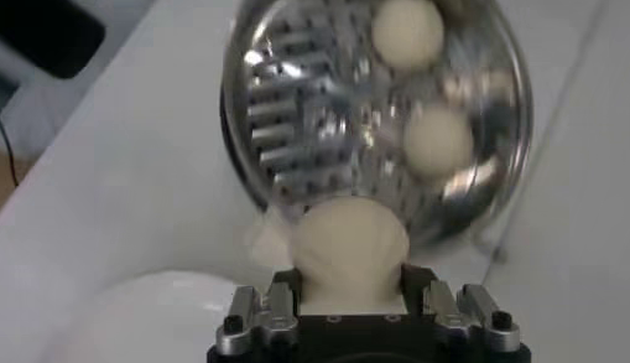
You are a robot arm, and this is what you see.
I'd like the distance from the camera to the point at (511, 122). It's roughly 15.4 in from the lens.
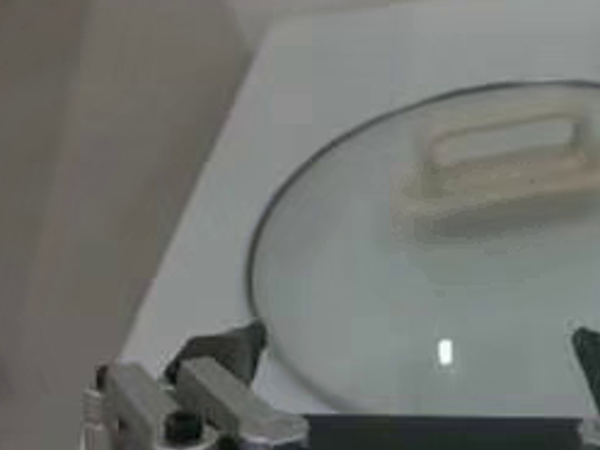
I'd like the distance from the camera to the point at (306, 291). It's roughly 15.9 in from the lens.
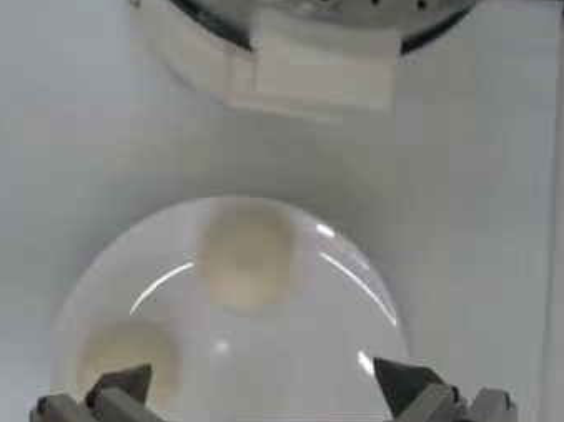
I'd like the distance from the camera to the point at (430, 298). It's roughly 20.9 in from the lens.
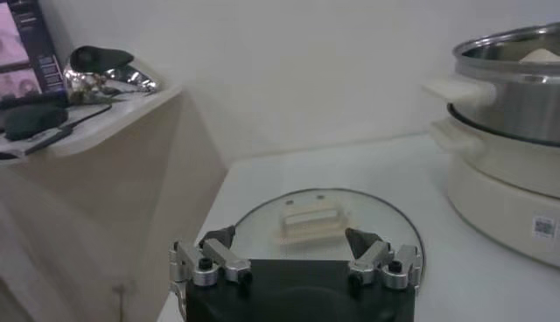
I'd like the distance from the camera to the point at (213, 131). It's roughly 26.9 in from the lens.
